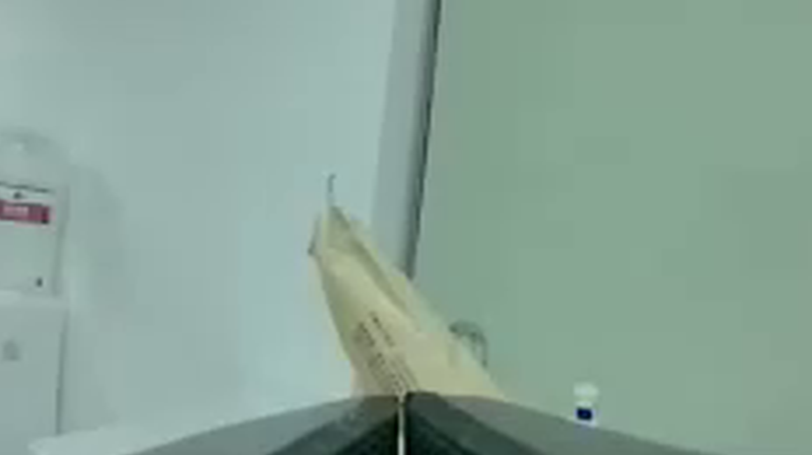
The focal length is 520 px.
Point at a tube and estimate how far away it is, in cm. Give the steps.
Location: (376, 313)
Opposite edges: (349, 357), (418, 293)
Apparent size = sqrt((418 - 349)^2 + (357 - 293)^2) = 94 px
True size: about 3.2 cm
Distance from the camera = focal length * true size / apparent size = 520 * 3.2 / 94 = 17.7 cm
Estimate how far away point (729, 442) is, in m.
0.770
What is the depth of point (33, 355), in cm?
124.3
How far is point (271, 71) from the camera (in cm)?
120.5
